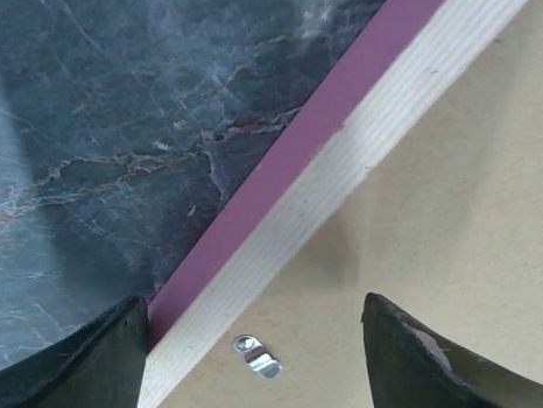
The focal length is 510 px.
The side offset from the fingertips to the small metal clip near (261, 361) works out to 2 millimetres to the right.
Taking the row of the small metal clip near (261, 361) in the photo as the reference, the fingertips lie above it.
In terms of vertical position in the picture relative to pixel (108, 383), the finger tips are further up.
